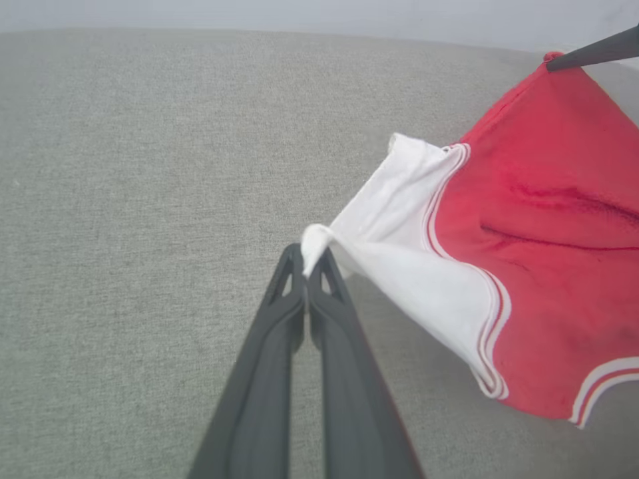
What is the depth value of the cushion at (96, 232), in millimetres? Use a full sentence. Relative to the camera, the cushion at (96, 232) sits at a depth of 205 mm.
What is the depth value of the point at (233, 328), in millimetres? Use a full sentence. Relative to the camera, the point at (233, 328) sits at a depth of 191 mm.
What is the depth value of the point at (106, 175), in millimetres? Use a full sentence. Relative to the camera, the point at (106, 175) sits at a depth of 227 mm.
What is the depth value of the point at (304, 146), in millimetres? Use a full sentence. Relative to the camera, the point at (304, 146) sits at a depth of 268 mm.
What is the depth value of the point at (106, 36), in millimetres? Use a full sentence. Relative to the camera, the point at (106, 36) sits at a depth of 337 mm.
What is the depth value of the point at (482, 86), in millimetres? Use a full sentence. Relative to the camera, the point at (482, 86) sits at a depth of 368 mm.
